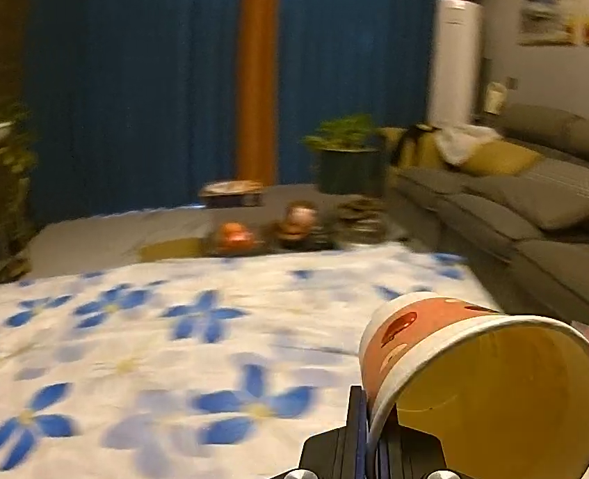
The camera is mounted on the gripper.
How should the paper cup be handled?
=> Grip it gently so that its thin wall doesn't get crushed.
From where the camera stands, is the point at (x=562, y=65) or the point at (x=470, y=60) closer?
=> The point at (x=562, y=65).
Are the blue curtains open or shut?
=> Mostly shut
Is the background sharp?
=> No, the background is blurry.
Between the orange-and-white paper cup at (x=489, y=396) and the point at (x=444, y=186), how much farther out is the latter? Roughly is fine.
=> Approximately 7ft.
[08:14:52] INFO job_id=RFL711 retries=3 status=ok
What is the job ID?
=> RFL711
